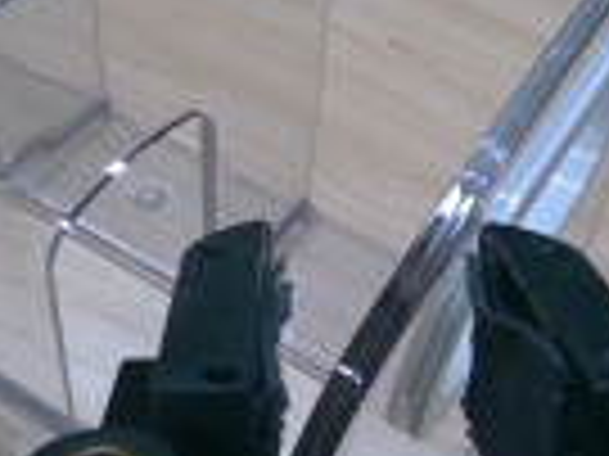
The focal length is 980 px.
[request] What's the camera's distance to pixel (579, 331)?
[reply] 8.0 centimeters
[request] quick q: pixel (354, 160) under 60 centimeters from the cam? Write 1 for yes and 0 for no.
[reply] 1
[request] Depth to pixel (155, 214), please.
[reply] 27.7 centimeters
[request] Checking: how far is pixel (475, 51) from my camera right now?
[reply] 35.6 centimeters
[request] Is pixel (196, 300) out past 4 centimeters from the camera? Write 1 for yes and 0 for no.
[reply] 1
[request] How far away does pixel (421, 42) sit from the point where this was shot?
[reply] 35.6 centimeters
